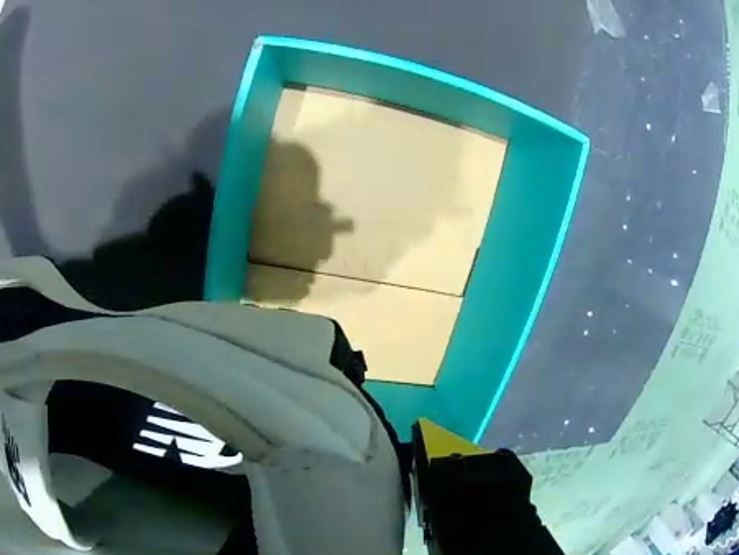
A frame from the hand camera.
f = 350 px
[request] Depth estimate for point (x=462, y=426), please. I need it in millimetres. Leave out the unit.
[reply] 392
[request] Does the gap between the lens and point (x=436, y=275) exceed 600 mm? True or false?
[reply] false
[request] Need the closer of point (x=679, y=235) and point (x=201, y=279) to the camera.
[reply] point (x=201, y=279)
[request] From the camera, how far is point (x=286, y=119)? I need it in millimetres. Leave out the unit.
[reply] 348
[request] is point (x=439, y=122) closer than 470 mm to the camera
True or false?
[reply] true
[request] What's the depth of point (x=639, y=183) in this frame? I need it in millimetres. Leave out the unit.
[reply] 432
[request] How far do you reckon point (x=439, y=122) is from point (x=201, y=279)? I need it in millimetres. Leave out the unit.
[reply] 340
